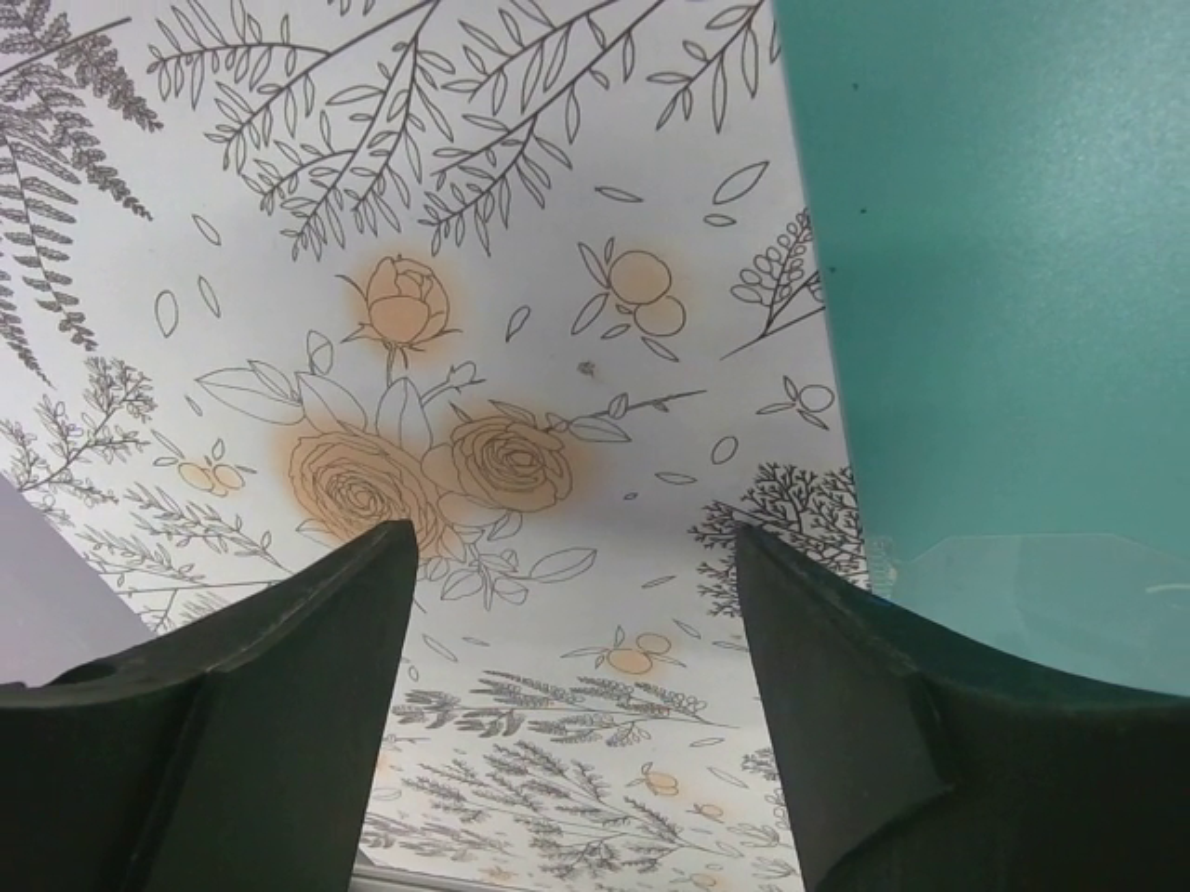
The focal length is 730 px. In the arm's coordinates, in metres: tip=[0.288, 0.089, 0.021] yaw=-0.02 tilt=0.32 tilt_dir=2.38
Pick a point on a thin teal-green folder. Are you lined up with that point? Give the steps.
Thin teal-green folder: at (993, 149)
Where the gripper would land: (584, 510)
Error right in the image ≈ 0.055 m
Error up in the image ≈ 0.079 m
Image right, in the arm's axes = (cos(yaw), sin(yaw)) = (cos(-0.02), sin(-0.02)) = (1.000, -0.020)
Image up, in the arm's axes = (-sin(yaw), cos(yaw)) = (0.020, 1.000)
Move = error right · image right + error up · image up = 0.055 · (1.000, -0.020) + 0.079 · (0.020, 1.000) = (0.057, 0.078) m
New position = tip + move = (0.288, 0.089) + (0.057, 0.078) = (0.345, 0.167) m
Length of the move = √(0.057² + 0.078²) = 0.097 m
Lined up (within 0.02 m)? 0.097 ≥ 0.02, so no
